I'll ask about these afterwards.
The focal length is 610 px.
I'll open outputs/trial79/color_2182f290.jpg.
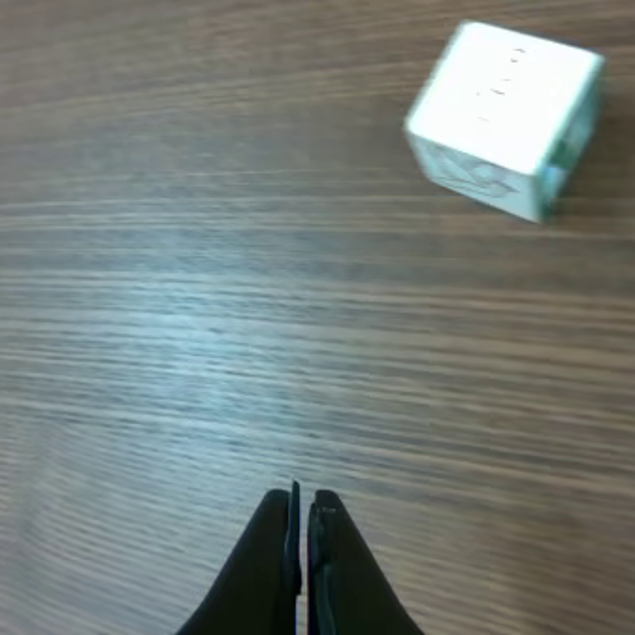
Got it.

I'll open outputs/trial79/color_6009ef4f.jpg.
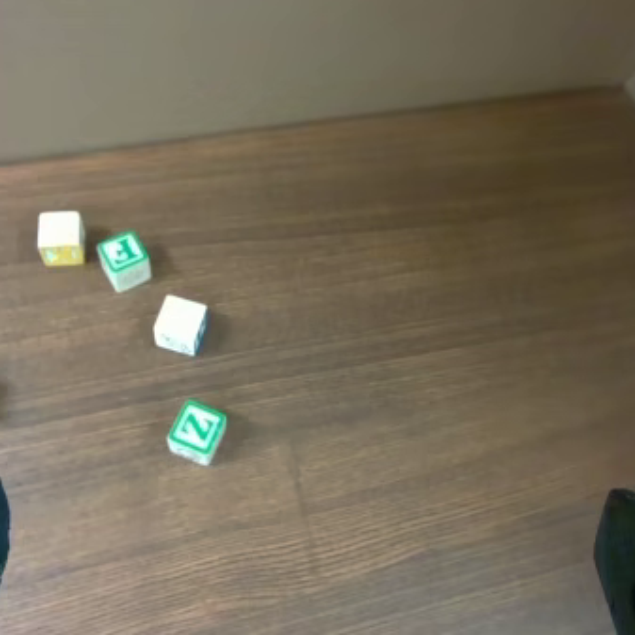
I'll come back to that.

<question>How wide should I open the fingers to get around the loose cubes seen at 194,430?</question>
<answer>The loose cubes seen at 194,430 is roughly 3.4 cm across.</answer>
